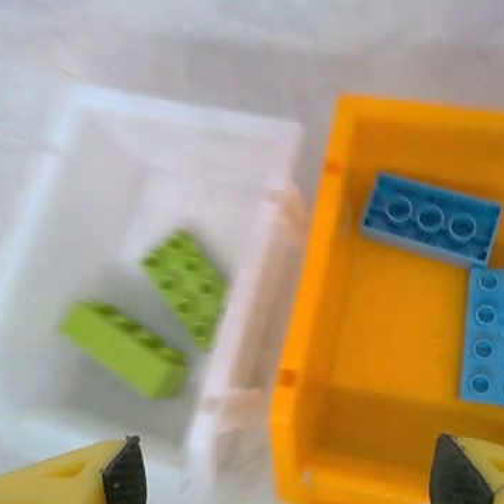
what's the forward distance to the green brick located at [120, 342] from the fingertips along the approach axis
162mm.

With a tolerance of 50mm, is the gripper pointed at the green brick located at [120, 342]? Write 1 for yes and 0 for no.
0

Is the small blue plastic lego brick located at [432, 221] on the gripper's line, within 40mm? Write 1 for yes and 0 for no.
0

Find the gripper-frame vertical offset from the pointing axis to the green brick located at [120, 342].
87mm down.

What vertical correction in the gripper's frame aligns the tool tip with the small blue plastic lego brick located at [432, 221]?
33mm down.

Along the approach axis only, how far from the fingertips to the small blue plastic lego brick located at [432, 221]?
190mm.

